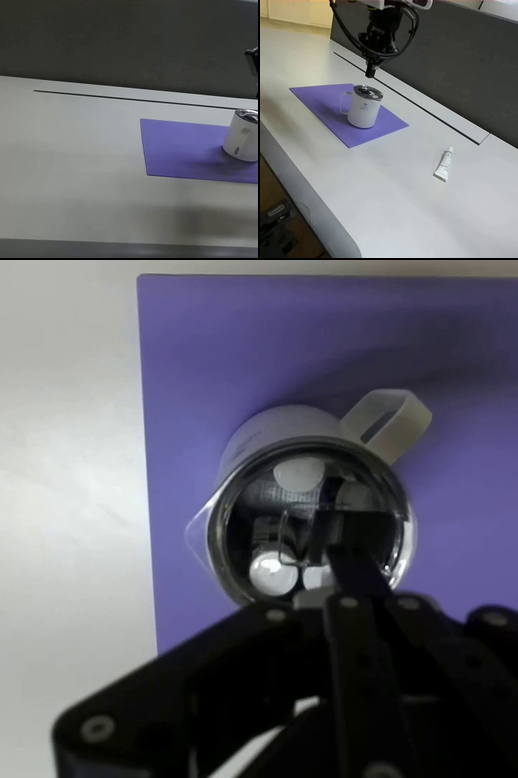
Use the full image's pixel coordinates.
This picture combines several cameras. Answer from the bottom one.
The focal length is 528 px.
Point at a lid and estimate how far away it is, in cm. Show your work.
Location: (298, 501)
Edges: (185, 539), (407, 500)
Size in pixels = sqrt((407 - 185)^2 + (539 - 500)^2) = 225 px
True size: about 8.9 cm
Depth = focal length * true size / size in pixels = 528 * 8.9 / 225 = 20.9 cm
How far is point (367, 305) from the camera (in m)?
0.28
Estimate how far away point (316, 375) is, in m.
0.29
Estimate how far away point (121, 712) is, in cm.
8.9
